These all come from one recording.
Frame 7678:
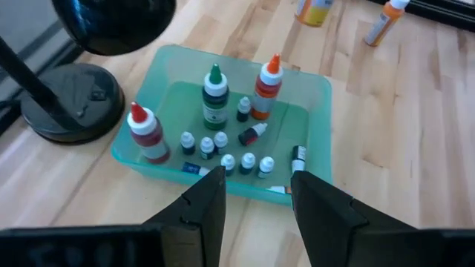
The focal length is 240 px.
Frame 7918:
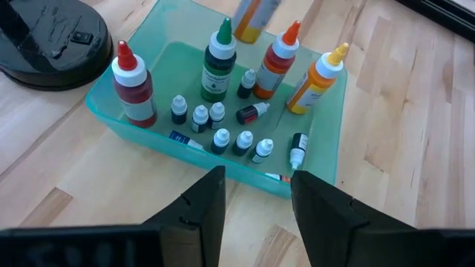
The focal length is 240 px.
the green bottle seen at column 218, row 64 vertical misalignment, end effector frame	up: 4 cm
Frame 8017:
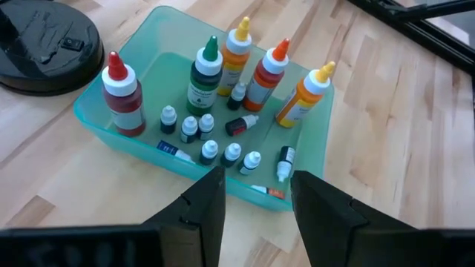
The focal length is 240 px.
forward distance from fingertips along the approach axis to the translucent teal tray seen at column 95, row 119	14 cm
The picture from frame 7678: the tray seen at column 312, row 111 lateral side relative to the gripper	right
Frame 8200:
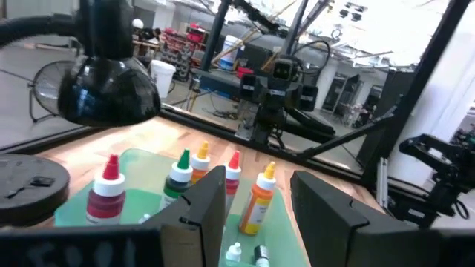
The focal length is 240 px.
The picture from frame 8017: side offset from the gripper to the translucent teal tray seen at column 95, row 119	left: 16 cm
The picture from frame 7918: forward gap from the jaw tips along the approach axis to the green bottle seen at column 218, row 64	17 cm
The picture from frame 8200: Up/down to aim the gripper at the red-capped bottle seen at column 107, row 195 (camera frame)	down
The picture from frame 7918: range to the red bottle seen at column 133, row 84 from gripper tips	16 cm
